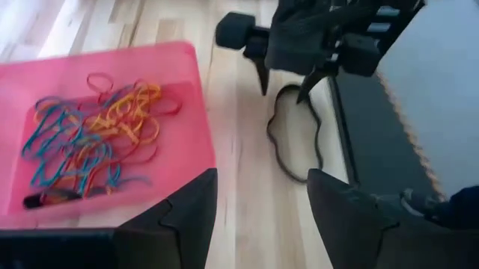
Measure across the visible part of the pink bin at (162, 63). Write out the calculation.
True span ≈ 18.9 cm
Opposite edges: (88, 54), (109, 207)
Span in the image = √((109 - 88)² + (207 - 54)²) = 154 px
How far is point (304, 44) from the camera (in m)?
0.216
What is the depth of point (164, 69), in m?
0.344
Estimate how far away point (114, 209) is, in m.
0.278
